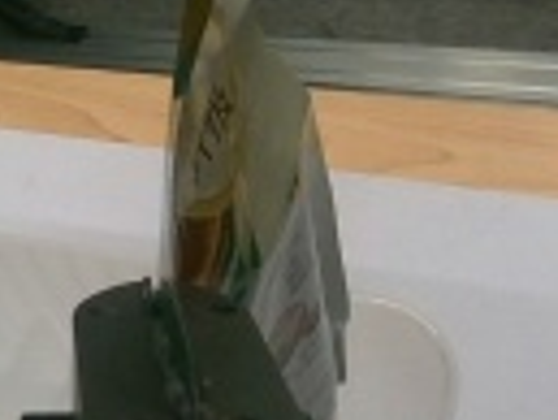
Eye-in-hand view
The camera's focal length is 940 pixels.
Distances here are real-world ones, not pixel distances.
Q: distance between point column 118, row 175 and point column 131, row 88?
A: 78 millimeters
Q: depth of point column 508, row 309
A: 360 millimeters
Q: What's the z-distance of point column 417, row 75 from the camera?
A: 1362 millimeters
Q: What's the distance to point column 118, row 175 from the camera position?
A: 436 millimeters
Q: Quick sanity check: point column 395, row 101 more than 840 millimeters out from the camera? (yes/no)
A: no
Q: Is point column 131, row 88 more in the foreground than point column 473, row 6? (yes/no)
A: yes
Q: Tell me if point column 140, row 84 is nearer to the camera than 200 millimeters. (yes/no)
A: no
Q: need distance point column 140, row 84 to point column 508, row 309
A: 233 millimeters
